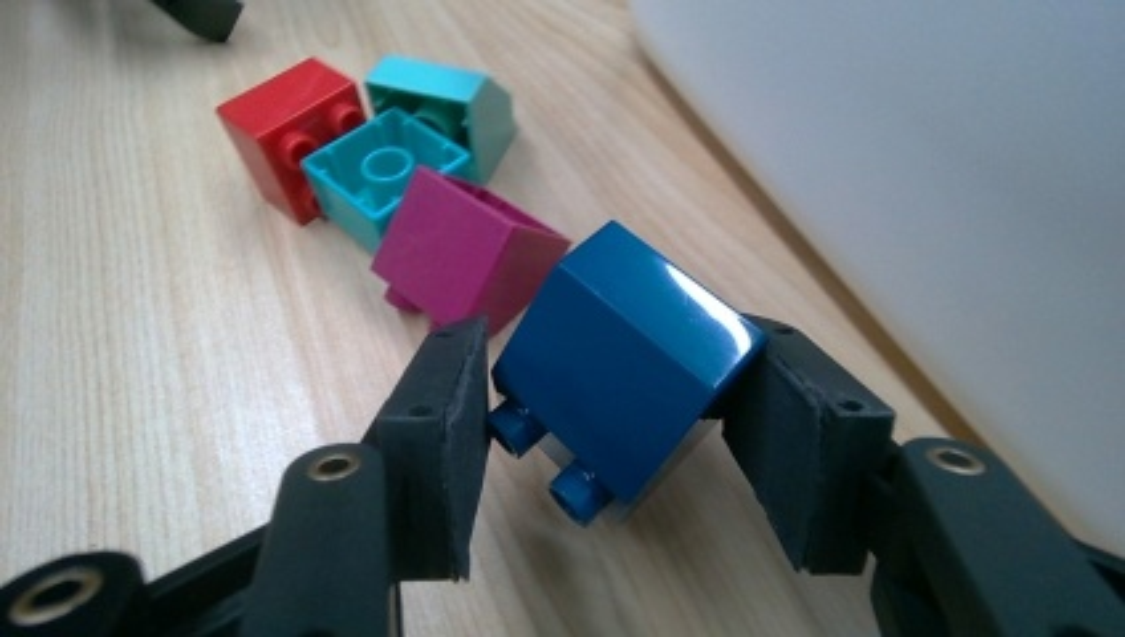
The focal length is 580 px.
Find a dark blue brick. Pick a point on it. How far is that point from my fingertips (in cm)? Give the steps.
Where the fingertips would meet: pixel (607, 352), depth ≈ 11.2 cm
Dark blue brick: pixel (616, 364), depth ≈ 8.4 cm
Forward = object depth - fingertip depth = 8.4 - 11.2 = -2.8 cm
Right of the fingertips ≈ -0.1 cm
Down from the fingertips ≈ 0.0 cm
Distance = √(forward² + right² + down²) = √((-2.8)² + (-0.1)² + 0.0²) = 2.8 cm
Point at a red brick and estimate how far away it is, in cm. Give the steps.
Location: (287, 126)
Edge pixels: (251, 170), (361, 112)
Size in the image = √((361 - 251)² + (170 - 112)²) = 124 px
Actual size ≈ 3.4 cm
Depth = focal length × actual size / size in the image = 580 × 3.4 / 124 = 15.9 cm
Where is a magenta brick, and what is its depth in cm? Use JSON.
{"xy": [457, 250], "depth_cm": 12.7}
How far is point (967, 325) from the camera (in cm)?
11.3
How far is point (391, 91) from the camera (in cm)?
15.8
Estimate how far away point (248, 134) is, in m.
0.14
